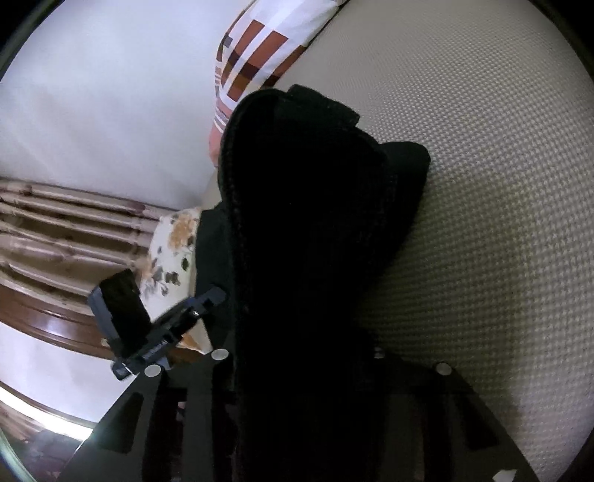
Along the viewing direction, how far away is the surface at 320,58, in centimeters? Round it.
20 centimeters.
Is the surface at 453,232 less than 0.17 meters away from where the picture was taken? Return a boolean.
True
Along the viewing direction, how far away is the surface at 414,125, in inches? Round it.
4 inches.
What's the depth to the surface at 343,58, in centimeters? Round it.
16 centimeters.
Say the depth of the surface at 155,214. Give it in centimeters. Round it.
111 centimeters.
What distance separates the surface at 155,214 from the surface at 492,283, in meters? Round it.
1.39 meters.
